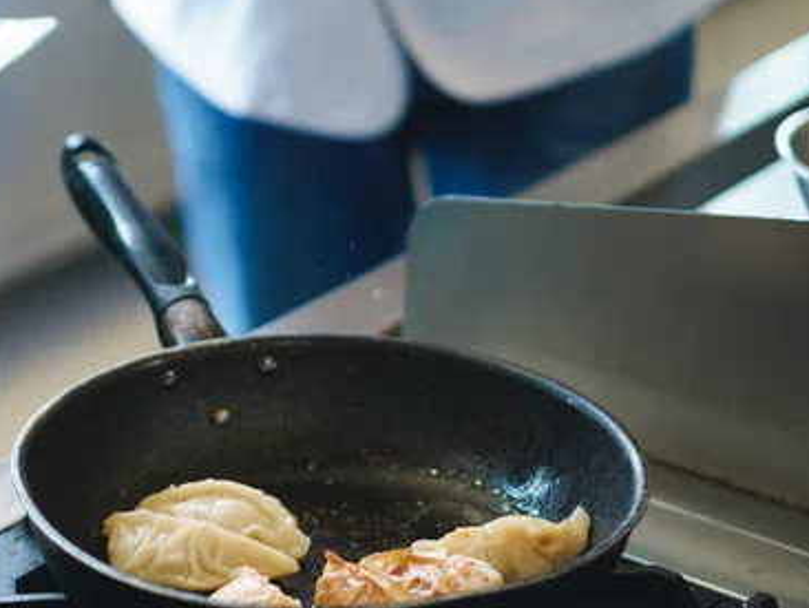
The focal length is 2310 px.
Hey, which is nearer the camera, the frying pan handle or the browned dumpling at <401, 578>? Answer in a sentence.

In the depth comparison of the frying pan handle and the browned dumpling at <401, 578>, the closer one is the browned dumpling.

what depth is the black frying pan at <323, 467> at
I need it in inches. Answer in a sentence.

Relative to the camera, the black frying pan at <323, 467> sits at a depth of 44.6 inches.

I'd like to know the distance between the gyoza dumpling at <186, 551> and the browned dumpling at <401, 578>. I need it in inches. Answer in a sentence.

In the real scene, the gyoza dumpling at <186, 551> and the browned dumpling at <401, 578> are separated by 4.5 inches, point to point.

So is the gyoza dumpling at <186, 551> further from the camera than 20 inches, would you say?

yes

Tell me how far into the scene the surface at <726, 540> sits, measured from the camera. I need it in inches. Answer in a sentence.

The depth of the surface at <726, 540> is 42.7 inches.

